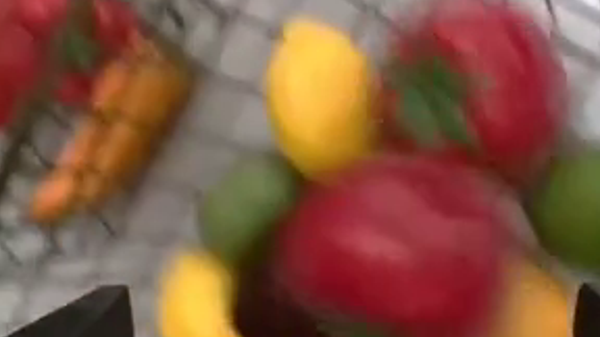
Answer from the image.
Operator: Please tell me the depth of the spot at pixel <55, 252> as seen from the camera. A rough figure will do.
Robot: About 42cm.
Operator: What's the length of the vector from the spot at pixel <530, 98> to the spot at pixel <55, 252>? A rough figure will do.
Robot: My estimate is 31cm.
Operator: What's the camera's distance to the spot at pixel <273, 13>? A rough figure will do.
Robot: 35cm, roughly.
Operator: What depth would a depth sensor at the camera report for the spot at pixel <586, 50>? A rough figure will do.
Robot: 27cm.
Operator: please estimate depth for the spot at pixel <201, 269>
A rough figure will do.
Robot: Around 31cm.
Operator: Taking depth into account, what's the distance between the spot at pixel <321, 11> and the spot at pixel <586, 50>? A rough figure will do.
Robot: approx 12cm
Operator: Does the camera see the spot at pixel <321, 11> from a shorter distance than the spot at pixel <530, 98>? Write 1 for yes and 0 for no.
Robot: 0
